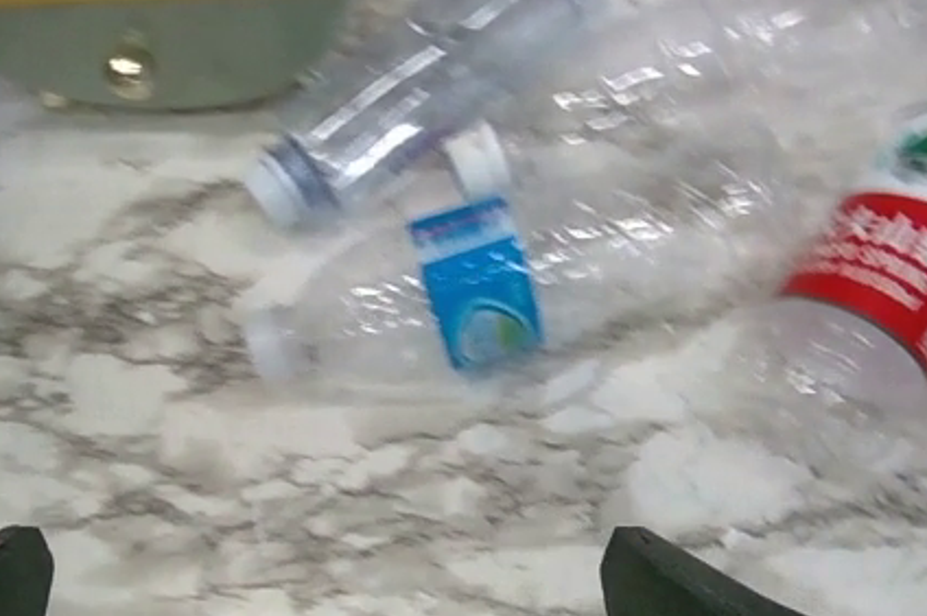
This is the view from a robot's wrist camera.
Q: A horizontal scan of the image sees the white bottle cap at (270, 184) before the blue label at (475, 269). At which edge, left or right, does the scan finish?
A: Right.
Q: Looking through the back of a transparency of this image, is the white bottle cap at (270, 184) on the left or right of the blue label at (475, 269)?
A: Right.
